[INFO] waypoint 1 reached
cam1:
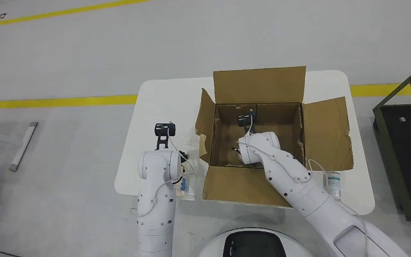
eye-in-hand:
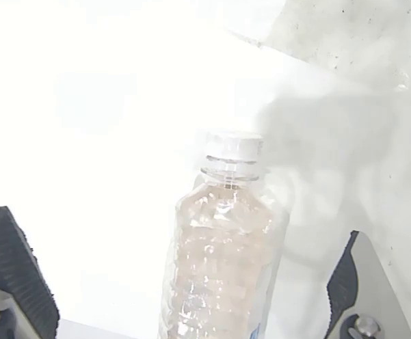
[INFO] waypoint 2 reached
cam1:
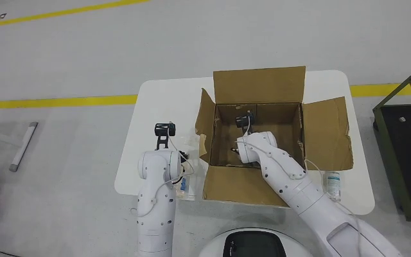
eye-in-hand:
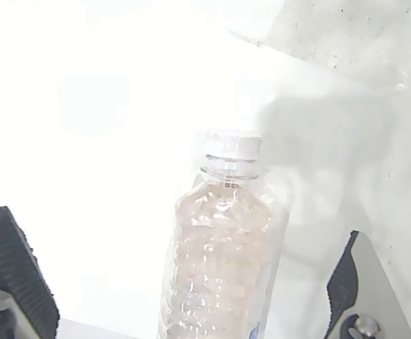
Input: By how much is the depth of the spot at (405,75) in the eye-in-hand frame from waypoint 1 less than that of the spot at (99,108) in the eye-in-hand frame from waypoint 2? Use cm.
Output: 3.6 cm
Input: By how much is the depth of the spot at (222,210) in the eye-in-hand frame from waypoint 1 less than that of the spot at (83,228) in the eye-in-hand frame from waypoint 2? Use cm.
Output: 6.3 cm
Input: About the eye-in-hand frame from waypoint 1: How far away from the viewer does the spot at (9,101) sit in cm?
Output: 23.2 cm
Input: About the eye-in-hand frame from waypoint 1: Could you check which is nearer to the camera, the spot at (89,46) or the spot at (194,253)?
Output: the spot at (194,253)
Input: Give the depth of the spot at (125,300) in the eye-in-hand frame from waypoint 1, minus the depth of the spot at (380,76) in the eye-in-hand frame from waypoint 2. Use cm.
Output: 6.3 cm
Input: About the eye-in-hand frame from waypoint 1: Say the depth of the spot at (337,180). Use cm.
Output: 20.3 cm
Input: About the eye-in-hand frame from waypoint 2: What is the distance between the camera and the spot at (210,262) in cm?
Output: 17.9 cm
